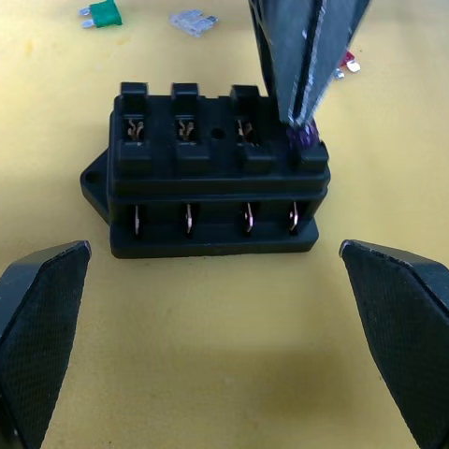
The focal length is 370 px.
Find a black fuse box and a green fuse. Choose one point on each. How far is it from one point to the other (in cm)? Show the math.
Black fuse box: pixel (198, 175), depth: about 10.1 cm
Green fuse: pixel (105, 14), depth: about 17.9 cm
Offset in the image plane: about 9.8 cm
Depth offset = 17.9 - 10.1 = 7.8 cm
Distance = sqrt(offset in the image plane^2 + depth offset^2) = sqrt(9.8^2 + 7.8^2) = 12.5 cm
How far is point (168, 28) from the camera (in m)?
0.184
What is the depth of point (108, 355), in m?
0.103
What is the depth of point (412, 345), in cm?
7.1
